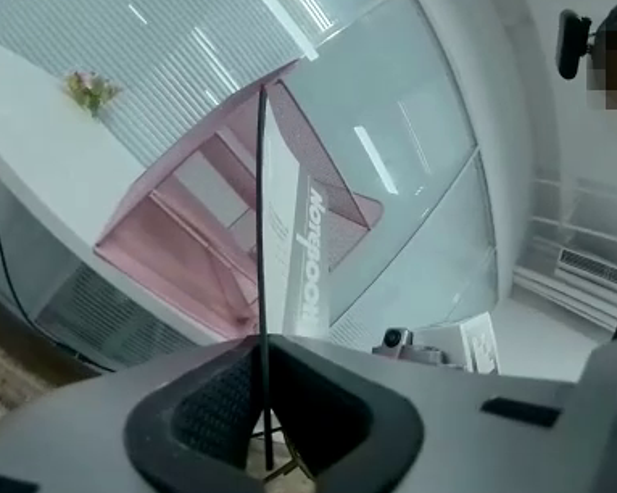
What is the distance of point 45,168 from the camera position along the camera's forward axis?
0.157m

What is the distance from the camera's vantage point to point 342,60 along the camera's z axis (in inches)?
31.84

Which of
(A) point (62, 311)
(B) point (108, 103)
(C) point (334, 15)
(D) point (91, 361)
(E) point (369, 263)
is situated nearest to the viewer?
(D) point (91, 361)

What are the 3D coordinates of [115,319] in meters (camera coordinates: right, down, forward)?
(-0.737, 0.319, 0.764)

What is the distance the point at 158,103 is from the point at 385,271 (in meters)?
1.266

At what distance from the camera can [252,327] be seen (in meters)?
0.344

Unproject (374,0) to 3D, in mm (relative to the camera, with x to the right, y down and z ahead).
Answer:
(361, -1078, 779)

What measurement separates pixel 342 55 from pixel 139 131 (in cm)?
82.0

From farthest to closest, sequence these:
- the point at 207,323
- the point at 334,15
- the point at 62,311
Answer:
1. the point at 334,15
2. the point at 62,311
3. the point at 207,323

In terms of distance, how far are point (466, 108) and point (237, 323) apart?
1700 mm

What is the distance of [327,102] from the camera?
2.760ft

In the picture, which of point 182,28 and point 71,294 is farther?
point 71,294

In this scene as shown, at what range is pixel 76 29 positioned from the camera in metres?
0.347

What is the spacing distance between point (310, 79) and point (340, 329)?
1180 millimetres

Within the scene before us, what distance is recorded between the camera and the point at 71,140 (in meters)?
0.256

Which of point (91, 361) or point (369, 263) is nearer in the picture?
point (91, 361)

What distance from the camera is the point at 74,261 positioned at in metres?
0.595

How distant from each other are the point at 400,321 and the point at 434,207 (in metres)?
0.732

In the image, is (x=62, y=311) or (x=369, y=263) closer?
(x=62, y=311)

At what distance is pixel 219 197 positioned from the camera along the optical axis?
76.1 centimetres

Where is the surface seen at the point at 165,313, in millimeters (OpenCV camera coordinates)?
(-144, 74, 222)

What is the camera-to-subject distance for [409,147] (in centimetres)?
111.2

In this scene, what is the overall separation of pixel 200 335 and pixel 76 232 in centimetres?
16.8
